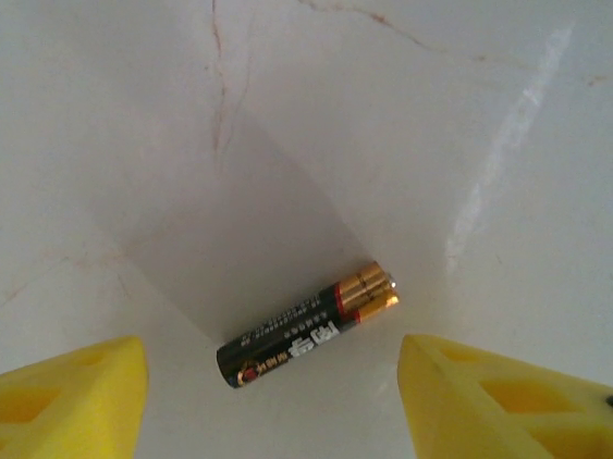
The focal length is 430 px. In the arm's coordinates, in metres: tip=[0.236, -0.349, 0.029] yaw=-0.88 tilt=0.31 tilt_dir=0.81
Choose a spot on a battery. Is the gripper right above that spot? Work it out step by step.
Battery: at (290, 334)
Where the gripper would land: (272, 352)
Gap right in the picture ~ 0.005 m
Gap up in the picture ~ 0.004 m
Picture right, in the arm's axes = (cos(yaw), sin(yaw)) = (cos(-0.88), sin(-0.88)) = (0.637, -0.771)
Picture up, in the arm's axes = (-sin(yaw), cos(yaw)) = (0.771, 0.637)
Move = gap right * picture right + gap up * picture up = 0.005 * (0.637, -0.771) + 0.004 * (0.771, 0.637) = (0.006, -0.001) m
Target = tip + move = (0.236, -0.349) + (0.006, -0.001) = (0.242, -0.350) m
Distance to move = sqrt(0.006**2 + (-0.001)**2) = 0.006 m
Lined up (within 0.02 m)? 0.006 < 0.02, so yes
